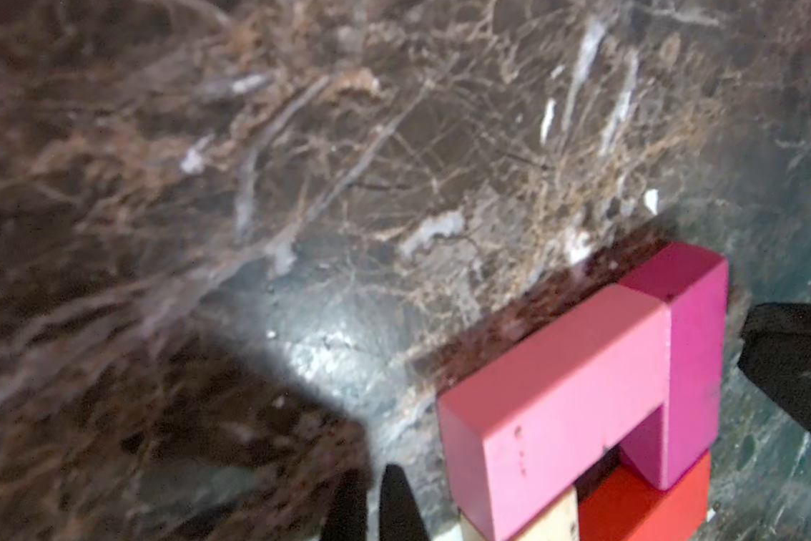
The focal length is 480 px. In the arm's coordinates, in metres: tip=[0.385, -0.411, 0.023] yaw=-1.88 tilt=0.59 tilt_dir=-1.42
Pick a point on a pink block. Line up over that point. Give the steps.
Pink block: at (555, 411)
Where the gripper would land: (361, 481)
Offset right in the image ≈ 0.037 m
Offset up in the image ≈ 0.011 m
Image right, in the arm's axes = (cos(yaw), sin(yaw)) = (cos(-1.88), sin(-1.88)) = (-0.304, -0.953)
Image up, in the arm's axes = (-sin(yaw), cos(yaw)) = (0.953, -0.304)
Move = offset right × image right + offset up × image up = 0.037 × (-0.304, -0.953) + 0.011 × (0.953, -0.304) = (-0.001, -0.039) m
New position = tip + move = (0.385, -0.411) + (-0.001, -0.039) = (0.384, -0.450) m
Distance to move = √((-0.001)² + (-0.039)²) = 0.039 m
Already lined up (within 0.02 m)? 0.039 ≥ 0.02, so no
